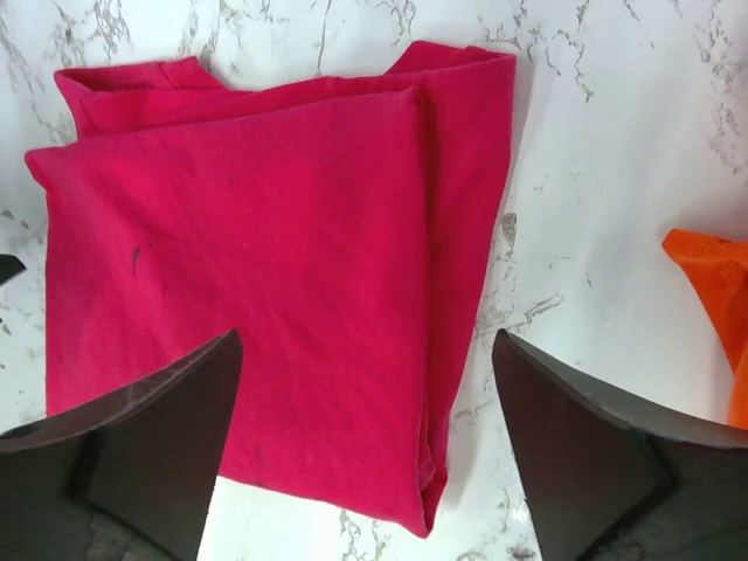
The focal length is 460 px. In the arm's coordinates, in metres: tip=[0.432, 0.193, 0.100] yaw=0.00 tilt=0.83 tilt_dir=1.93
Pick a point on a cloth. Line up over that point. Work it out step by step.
Cloth: pixel (713, 262)
Spot straight below the gripper: (412, 316)
Gap right in the picture ≈ 0.113 m
Gap up in the picture ≈ 0.025 m
Picture right, in the arm's axes = (cos(yaw), sin(yaw)) = (cos(0.00), sin(0.00)) = (1.000, 0.000)
Picture up, in the arm's axes = (-sin(yaw), cos(yaw)) = (0.000, 1.000)
Move = gap right * picture right + gap up * picture up = 0.113 * (1.000, 0.000) + 0.025 * (0.000, 1.000) = (0.113, 0.025) m
Target = tip + move = (0.432, 0.193) + (0.113, 0.025) = (0.545, 0.218) m
Length of the move = sqrt(0.113^2 + 0.025^2) = 0.116 m
Already lined up (within 0.02 m)? 0.116 >= 0.02, so no
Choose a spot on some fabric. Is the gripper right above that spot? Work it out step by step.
Fabric: pixel (316, 215)
Spot straight below the gripper: (412, 316)
Gap right in the picture ≈ -0.047 m
Gap up in the picture ≈ 0.045 m
Picture right, in the arm's axes = (cos(yaw), sin(yaw)) = (cos(0.00), sin(0.00)) = (1.000, 0.000)
Picture up, in the arm's axes = (-sin(yaw), cos(yaw)) = (0.000, 1.000)
Move = gap right * picture right + gap up * picture up = -0.047 * (1.000, 0.000) + 0.045 * (0.000, 1.000) = (-0.047, 0.045) m
Target = tip + move = (0.432, 0.193) + (-0.047, 0.045) = (0.385, 0.238) m
Length of the move = sqrt((-0.047)^2 + 0.045^2) = 0.065 m
Lined up (within 0.02 m)? 0.065 >= 0.02, so no
